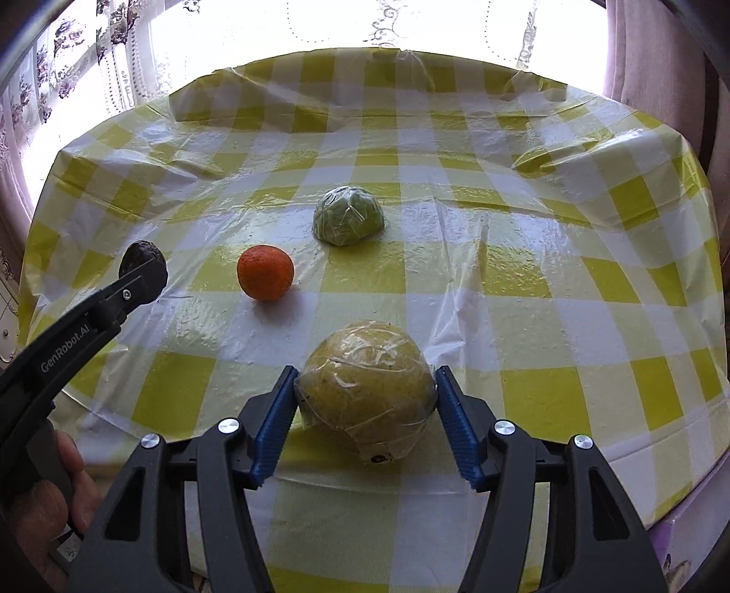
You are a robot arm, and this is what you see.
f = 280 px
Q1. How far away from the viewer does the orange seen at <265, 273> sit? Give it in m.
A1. roughly 0.164m

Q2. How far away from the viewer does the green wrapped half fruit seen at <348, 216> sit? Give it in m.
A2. roughly 0.200m

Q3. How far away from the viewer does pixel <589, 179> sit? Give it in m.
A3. roughly 0.249m

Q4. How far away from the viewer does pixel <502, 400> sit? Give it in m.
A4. roughly 0.129m

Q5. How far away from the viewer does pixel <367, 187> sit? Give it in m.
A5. roughly 0.282m

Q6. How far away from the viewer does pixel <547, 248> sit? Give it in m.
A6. roughly 0.209m

